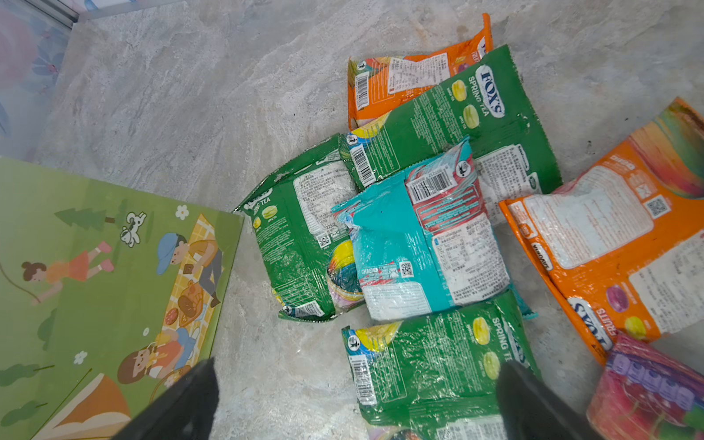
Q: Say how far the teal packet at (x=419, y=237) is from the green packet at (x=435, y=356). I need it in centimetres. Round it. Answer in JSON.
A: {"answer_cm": 9}
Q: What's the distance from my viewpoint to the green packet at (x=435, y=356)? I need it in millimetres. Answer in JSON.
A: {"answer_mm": 236}
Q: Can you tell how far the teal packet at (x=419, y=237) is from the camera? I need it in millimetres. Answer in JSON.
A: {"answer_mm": 228}
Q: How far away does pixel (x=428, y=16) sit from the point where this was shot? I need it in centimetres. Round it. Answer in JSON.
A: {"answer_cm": 32}
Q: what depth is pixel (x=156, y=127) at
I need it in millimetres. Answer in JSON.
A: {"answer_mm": 451}
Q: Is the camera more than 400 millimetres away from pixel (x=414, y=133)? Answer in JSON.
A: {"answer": false}
